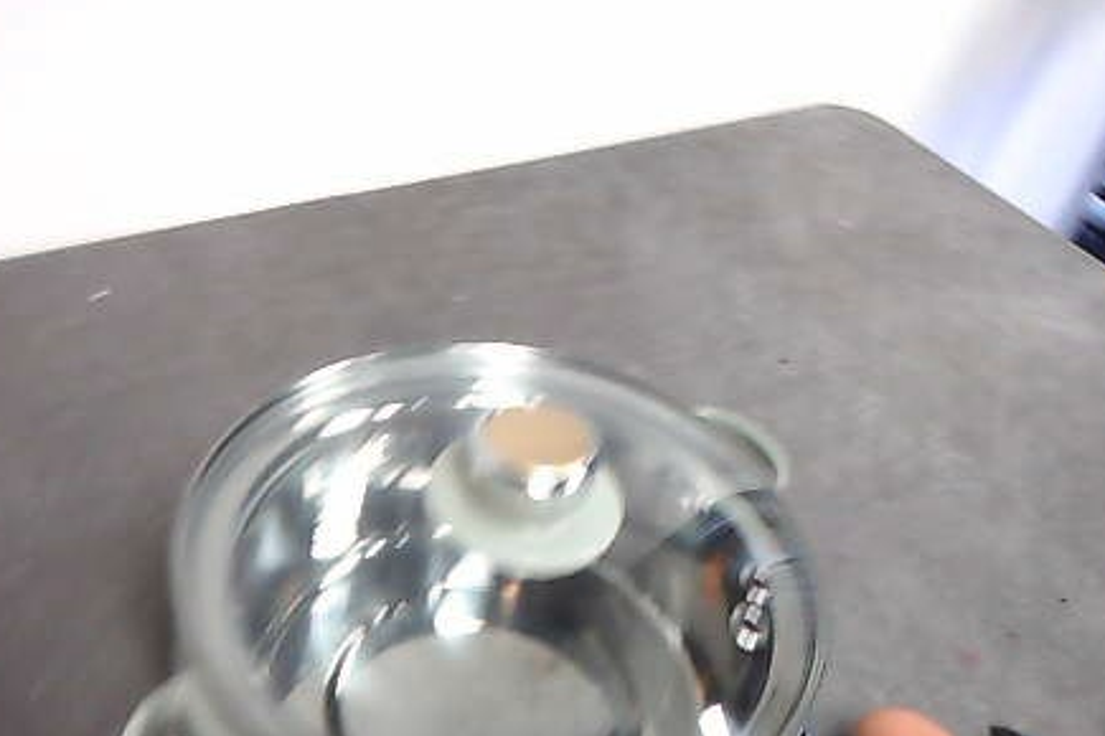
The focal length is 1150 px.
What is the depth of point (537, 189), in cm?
88.2
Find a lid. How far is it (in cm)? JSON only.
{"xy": [605, 658], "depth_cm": 54.2}
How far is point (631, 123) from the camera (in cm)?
98.2
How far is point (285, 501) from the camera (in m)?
0.449
